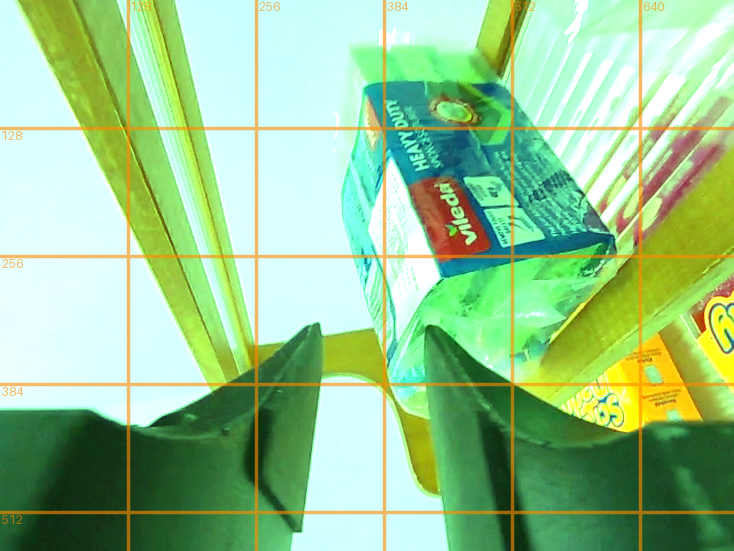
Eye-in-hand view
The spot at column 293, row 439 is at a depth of 4.1 in.
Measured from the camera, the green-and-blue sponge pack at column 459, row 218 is 5.1 in away.
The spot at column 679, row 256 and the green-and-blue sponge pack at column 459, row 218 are 2.3 in apart.
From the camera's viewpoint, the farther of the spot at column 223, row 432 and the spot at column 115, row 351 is the spot at column 115, row 351.
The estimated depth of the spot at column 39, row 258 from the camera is 16.3 in.
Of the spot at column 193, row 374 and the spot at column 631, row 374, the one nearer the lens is the spot at column 631, row 374.
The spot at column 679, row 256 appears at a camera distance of 4.6 in.
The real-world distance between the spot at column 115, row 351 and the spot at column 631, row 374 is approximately 23.3 in.
